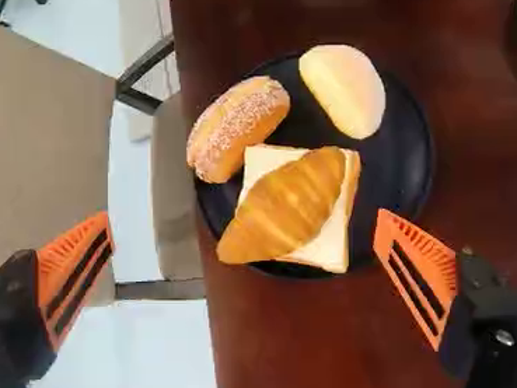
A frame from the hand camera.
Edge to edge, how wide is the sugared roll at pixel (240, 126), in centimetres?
Around 6.6 cm across.
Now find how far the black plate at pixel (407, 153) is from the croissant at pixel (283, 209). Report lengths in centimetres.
Approximately 14.1 cm.
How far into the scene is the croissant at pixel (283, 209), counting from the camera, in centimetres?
About 27.3 cm.
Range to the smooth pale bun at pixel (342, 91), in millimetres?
Its depth is about 317 mm.
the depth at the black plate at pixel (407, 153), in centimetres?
It's about 32.0 cm away.
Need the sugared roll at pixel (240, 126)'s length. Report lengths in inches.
It comes to about 5.2 in.
